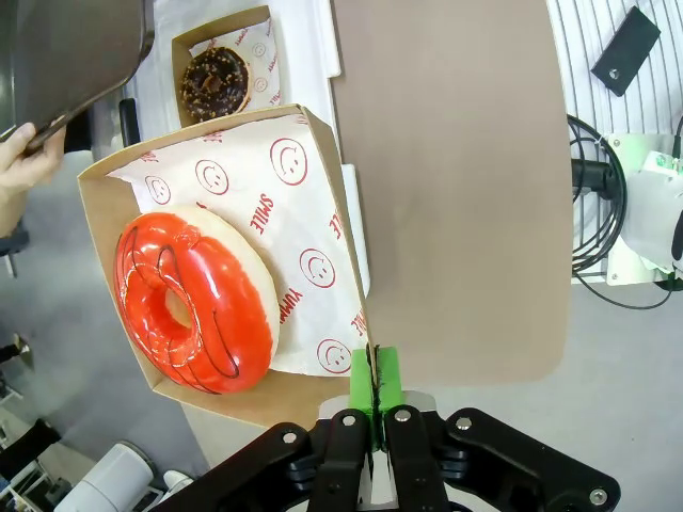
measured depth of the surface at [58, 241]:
157.6 centimeters
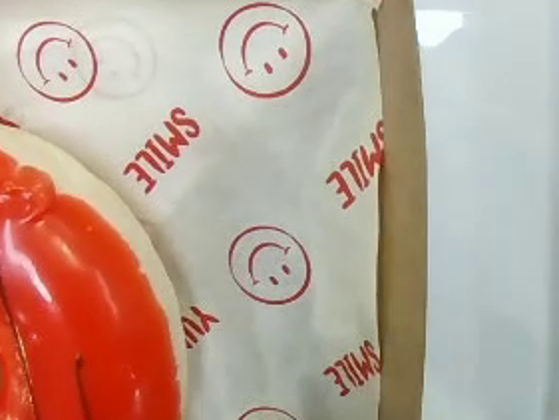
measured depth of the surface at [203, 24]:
13.8 centimeters
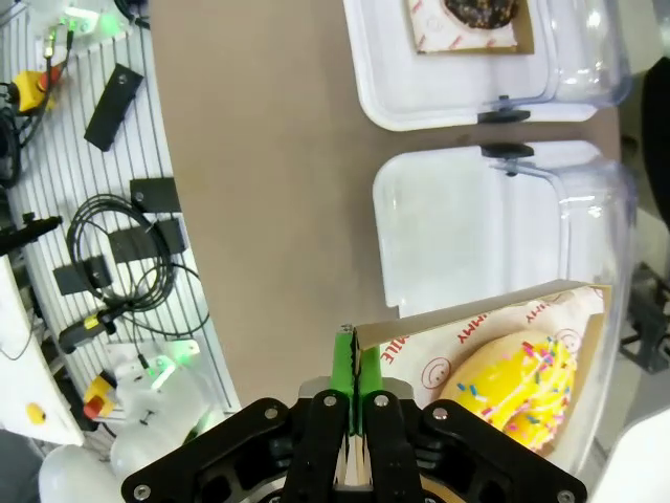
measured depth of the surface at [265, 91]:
40.3 centimeters
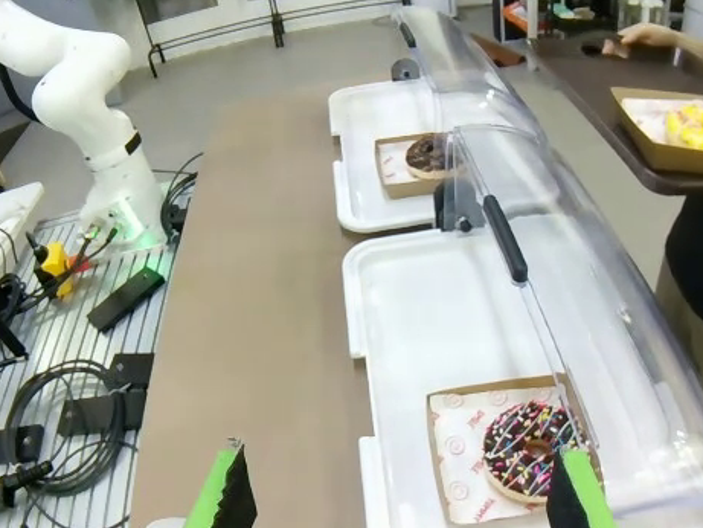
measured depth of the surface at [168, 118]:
333.8 centimeters
